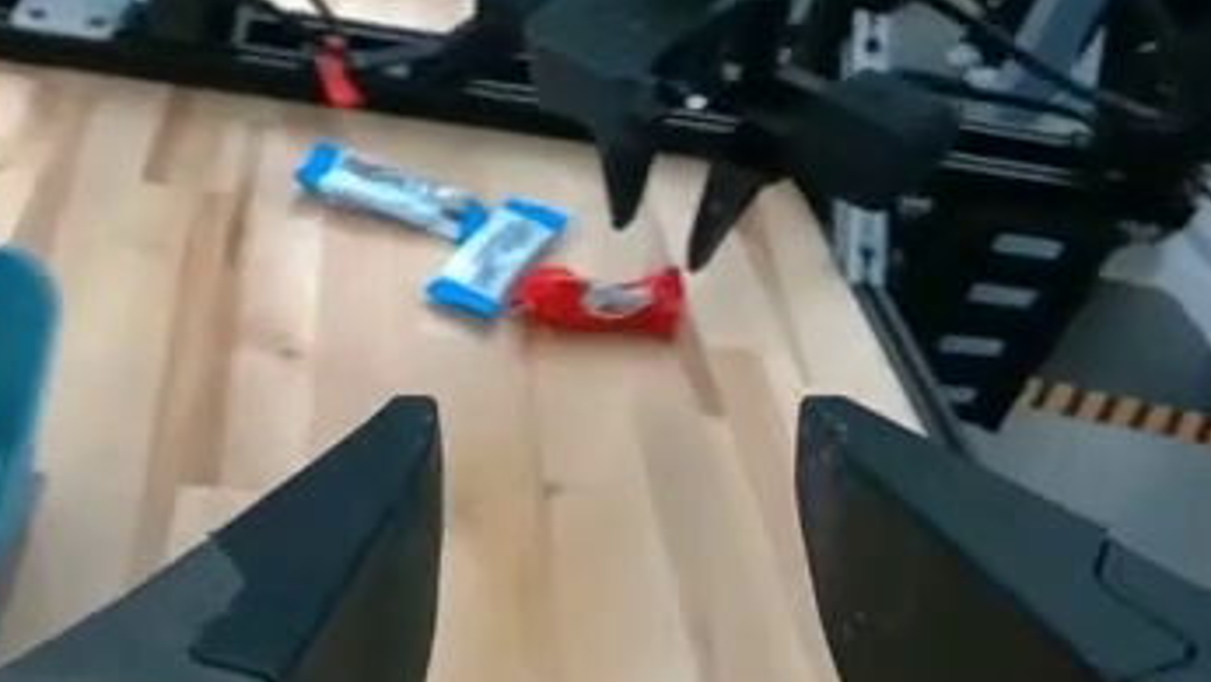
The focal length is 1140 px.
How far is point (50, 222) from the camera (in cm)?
49.5
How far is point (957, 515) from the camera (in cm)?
7.9
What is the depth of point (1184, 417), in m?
2.04
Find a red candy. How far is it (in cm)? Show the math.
Position in the image: (568, 302)
Opposite edges: (516, 302), (684, 302)
Span in pixels = 684 − 516 = 168 px
Physical span ≈ 7.9 cm
Depth = focal length × physical span ÷ span in pixels = 1140 × 7.9 ÷ 168 = 53.6 cm
